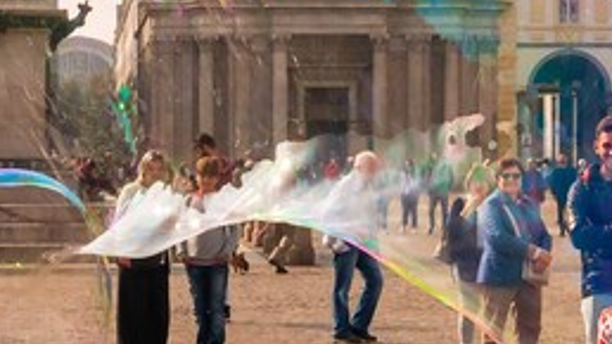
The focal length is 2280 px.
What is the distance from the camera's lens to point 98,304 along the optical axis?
10.1 metres

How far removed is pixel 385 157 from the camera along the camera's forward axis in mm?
10213

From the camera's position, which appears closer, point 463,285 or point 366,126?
point 463,285

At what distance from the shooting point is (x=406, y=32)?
1057cm

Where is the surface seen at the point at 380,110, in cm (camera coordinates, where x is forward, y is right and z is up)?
(1032, 34, 28)

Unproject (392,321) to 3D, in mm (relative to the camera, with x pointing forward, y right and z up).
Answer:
(22252, 845, -1460)

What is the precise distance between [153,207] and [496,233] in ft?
8.86

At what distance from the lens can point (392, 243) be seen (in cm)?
965

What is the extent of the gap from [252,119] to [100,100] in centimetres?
124

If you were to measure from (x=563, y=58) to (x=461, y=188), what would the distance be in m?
2.38

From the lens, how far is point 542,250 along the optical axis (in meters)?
9.80

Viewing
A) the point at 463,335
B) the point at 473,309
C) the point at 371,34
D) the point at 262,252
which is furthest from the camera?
the point at 262,252

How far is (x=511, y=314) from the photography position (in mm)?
8600

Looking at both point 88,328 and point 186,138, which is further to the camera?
point 186,138

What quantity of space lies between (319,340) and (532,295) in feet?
36.2

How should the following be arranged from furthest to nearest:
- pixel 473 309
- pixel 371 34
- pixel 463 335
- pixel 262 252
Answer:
pixel 262 252 > pixel 463 335 > pixel 371 34 > pixel 473 309

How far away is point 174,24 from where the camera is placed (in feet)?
34.5

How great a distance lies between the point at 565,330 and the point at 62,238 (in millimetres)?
3880

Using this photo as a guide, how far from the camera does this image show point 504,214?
998cm

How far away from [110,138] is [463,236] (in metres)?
2.88

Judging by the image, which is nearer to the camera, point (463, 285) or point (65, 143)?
point (463, 285)

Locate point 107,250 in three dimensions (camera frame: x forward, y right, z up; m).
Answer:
(11.05, -0.95, -0.38)

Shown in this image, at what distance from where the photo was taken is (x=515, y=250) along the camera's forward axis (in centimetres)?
941
